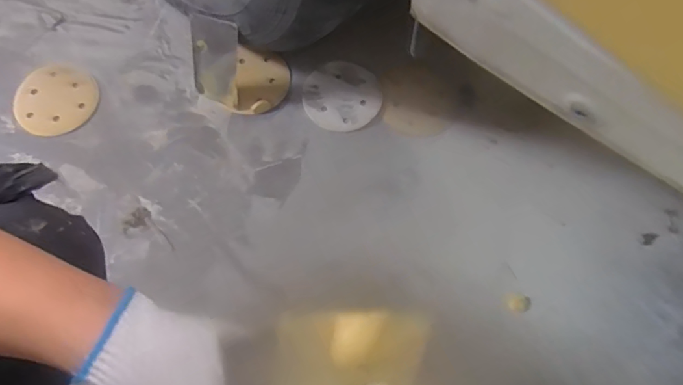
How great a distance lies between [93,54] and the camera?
733mm

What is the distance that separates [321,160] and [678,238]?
0.506 m

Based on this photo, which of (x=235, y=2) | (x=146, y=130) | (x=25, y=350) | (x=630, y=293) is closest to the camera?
(x=25, y=350)

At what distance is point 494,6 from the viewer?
1.018 ft

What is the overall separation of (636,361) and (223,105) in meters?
0.649

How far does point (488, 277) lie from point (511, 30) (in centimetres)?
38.4

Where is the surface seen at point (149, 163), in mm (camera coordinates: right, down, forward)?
(-271, -41, 671)

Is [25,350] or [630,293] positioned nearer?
[25,350]

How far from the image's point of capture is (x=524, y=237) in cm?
64.7

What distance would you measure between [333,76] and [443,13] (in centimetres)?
37.4

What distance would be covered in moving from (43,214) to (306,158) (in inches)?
14.27

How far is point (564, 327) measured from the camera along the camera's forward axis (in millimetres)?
607

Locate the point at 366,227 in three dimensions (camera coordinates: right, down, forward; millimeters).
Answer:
(34, 48, 640)

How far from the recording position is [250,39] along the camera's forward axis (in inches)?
23.75

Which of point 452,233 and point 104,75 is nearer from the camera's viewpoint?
point 452,233

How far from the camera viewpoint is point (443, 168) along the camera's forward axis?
683 mm

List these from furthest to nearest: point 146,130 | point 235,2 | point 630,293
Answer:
point 146,130 > point 630,293 > point 235,2

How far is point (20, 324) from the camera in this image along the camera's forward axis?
0.270 metres

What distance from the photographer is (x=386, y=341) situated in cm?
22.8

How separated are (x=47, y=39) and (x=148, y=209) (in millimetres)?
341

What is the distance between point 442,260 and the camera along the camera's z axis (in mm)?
626

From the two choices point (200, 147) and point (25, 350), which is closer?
point (25, 350)

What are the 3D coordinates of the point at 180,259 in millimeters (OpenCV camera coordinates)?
(-214, 90, 634)
